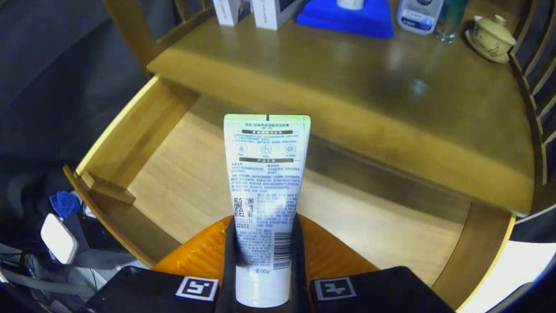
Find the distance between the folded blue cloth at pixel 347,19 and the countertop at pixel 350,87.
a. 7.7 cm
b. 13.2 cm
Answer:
b
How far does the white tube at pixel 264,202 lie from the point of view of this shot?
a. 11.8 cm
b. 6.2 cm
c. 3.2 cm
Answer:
a
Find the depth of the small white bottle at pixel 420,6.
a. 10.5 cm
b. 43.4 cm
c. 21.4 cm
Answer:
c
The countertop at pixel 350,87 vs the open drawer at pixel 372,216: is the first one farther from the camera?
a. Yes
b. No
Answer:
b
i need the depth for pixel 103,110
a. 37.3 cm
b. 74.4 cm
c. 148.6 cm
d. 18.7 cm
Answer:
b
